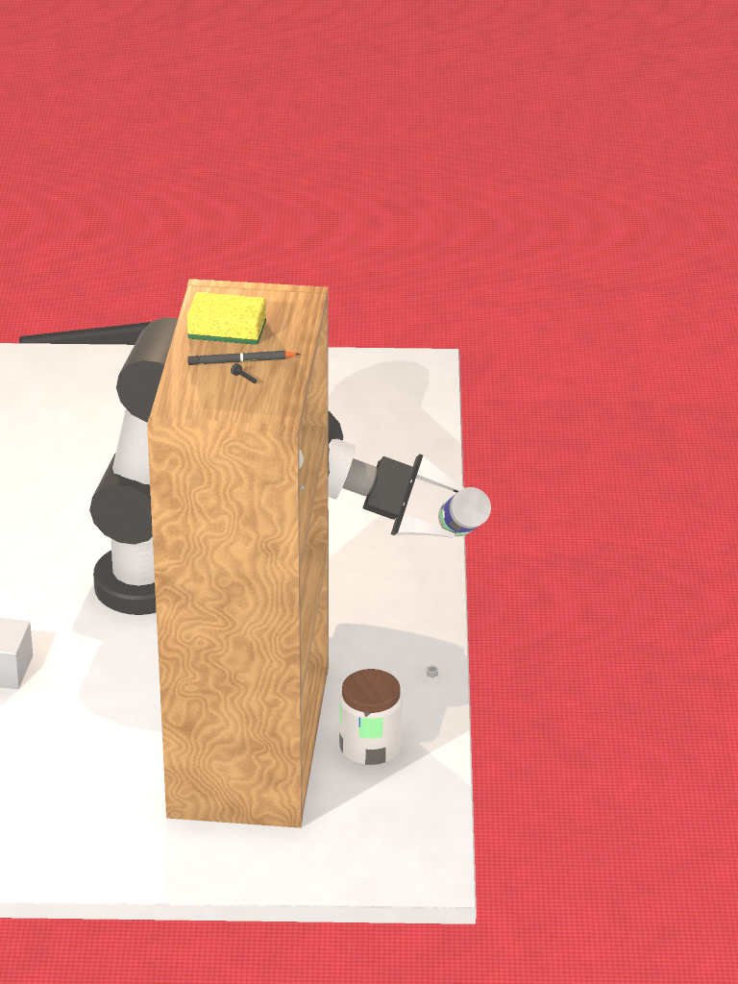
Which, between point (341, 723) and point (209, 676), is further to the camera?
point (341, 723)

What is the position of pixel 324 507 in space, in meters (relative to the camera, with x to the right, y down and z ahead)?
(-0.060, 0.021, 3.639)

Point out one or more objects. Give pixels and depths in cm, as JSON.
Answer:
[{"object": "bottle", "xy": [464, 511], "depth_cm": 369.9}, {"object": "pen", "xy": [239, 357], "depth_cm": 330.2}]

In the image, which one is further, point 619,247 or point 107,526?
point 619,247

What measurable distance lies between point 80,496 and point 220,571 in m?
0.879

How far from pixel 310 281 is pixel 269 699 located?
311.5 centimetres

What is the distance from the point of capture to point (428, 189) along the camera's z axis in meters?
6.810

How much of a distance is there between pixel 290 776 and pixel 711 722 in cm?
182.1

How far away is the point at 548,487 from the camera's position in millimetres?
5776

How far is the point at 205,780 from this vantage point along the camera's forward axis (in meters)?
3.524

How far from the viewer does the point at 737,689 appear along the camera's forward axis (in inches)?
206.28

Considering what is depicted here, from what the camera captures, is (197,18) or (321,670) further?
(197,18)

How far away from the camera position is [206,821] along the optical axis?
3.565m

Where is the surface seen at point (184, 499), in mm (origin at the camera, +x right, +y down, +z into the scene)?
(-222, 9, 3258)

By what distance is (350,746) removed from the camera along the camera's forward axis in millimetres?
3643

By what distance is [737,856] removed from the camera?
15.952 feet

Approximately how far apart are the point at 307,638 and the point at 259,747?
0.157 m

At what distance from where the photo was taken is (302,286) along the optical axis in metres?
3.451
